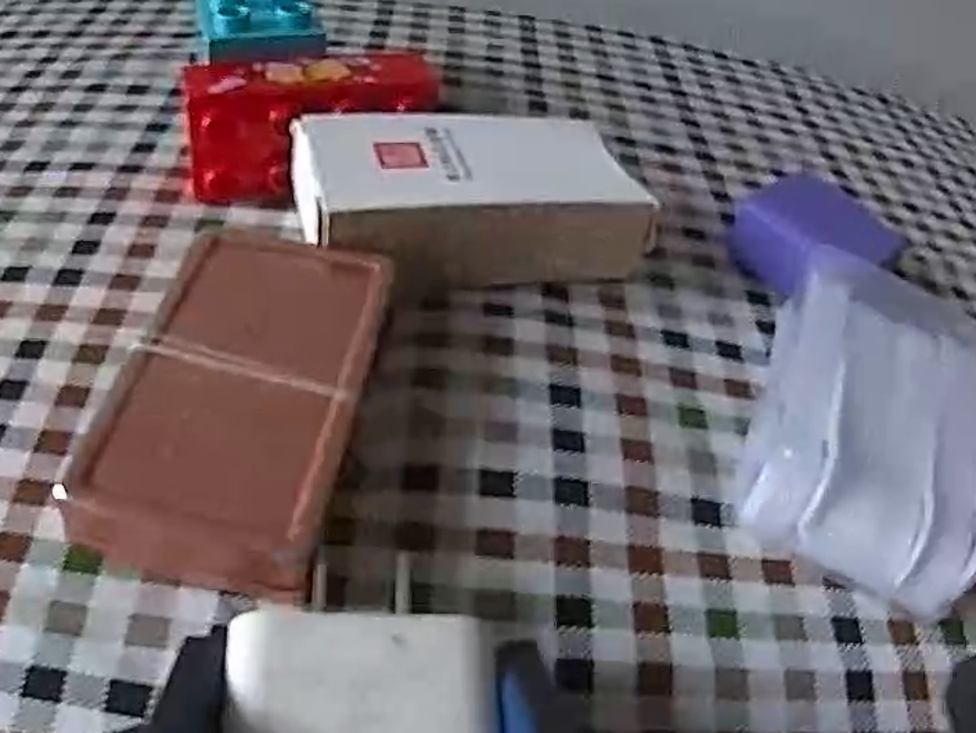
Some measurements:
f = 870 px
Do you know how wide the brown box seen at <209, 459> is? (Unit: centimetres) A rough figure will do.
~5 centimetres
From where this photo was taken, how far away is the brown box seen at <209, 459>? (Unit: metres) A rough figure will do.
~0.17 metres
